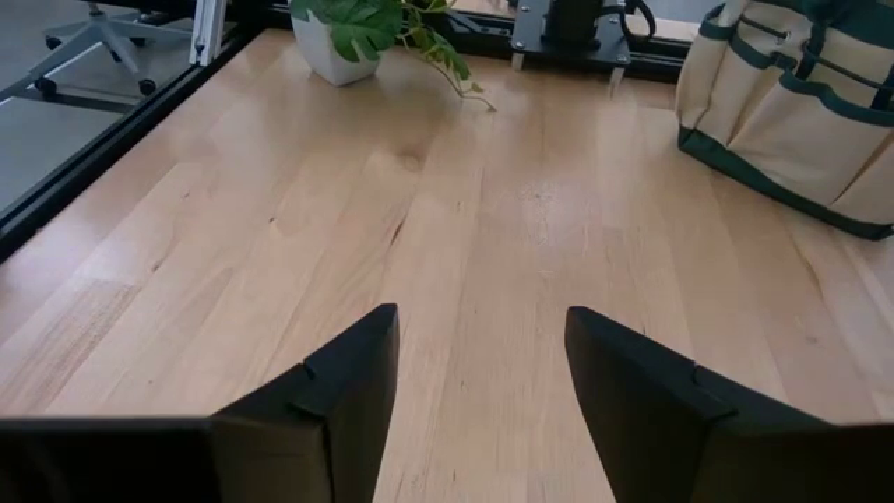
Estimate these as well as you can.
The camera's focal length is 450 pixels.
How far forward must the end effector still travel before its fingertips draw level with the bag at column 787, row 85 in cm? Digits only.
23.2

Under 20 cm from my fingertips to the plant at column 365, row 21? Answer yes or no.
No

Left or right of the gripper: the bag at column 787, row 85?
right

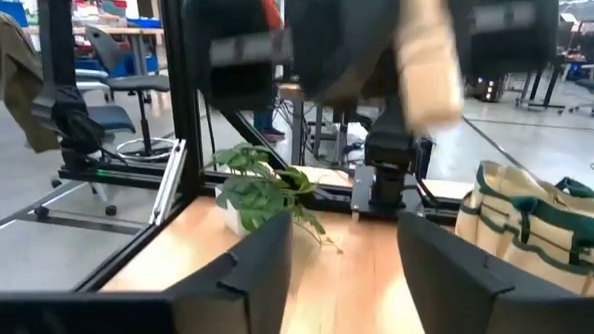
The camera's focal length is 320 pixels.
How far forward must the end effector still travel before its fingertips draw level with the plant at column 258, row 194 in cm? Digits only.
28.9

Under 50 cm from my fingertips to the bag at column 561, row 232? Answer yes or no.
Yes

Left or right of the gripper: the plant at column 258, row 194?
left

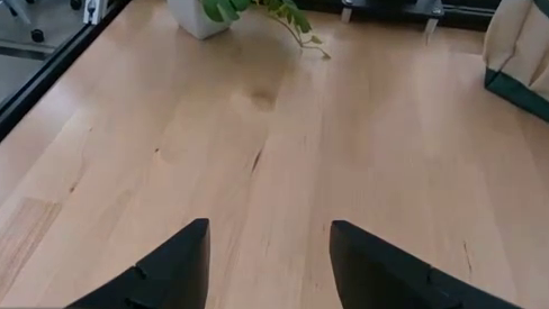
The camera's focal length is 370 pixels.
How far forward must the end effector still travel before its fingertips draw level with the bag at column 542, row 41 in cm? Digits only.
25.0

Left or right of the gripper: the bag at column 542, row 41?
right

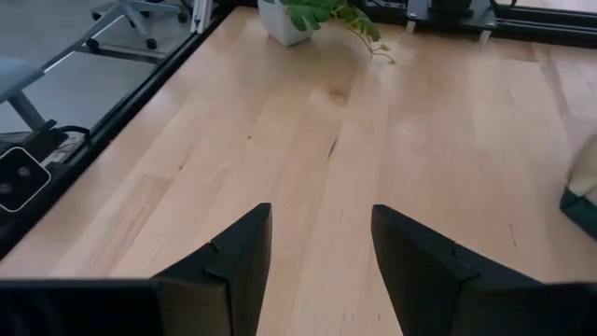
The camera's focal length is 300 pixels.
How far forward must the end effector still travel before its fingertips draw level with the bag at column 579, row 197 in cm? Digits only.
12.5

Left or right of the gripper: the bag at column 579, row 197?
right

